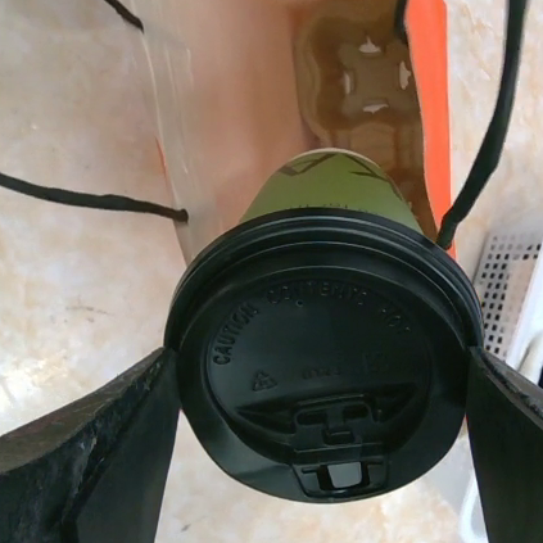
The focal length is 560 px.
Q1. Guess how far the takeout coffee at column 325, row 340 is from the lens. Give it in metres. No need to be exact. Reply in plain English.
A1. The takeout coffee at column 325, row 340 is at a depth of 0.14 m.

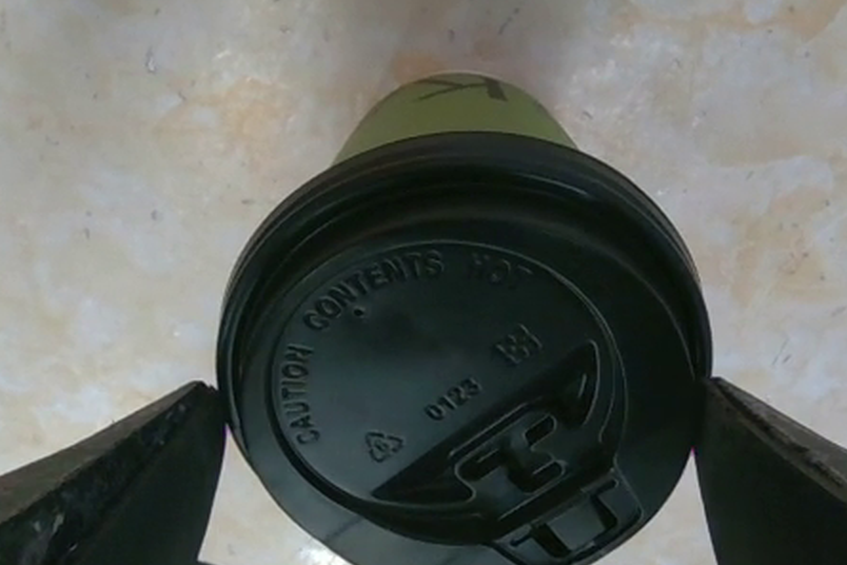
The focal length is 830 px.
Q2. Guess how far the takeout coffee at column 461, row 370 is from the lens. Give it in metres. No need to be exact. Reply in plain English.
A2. The takeout coffee at column 461, row 370 is at a depth of 0.13 m.

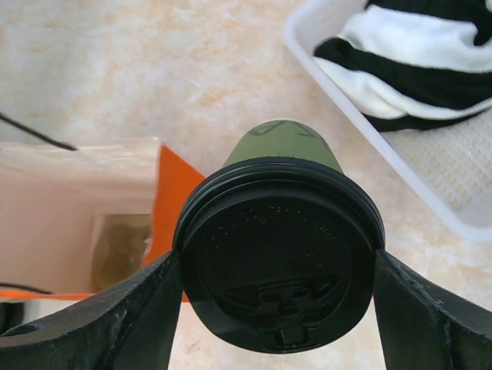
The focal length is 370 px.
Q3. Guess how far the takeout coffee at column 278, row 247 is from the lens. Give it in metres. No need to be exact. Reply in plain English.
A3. The takeout coffee at column 278, row 247 is at a depth of 0.14 m.

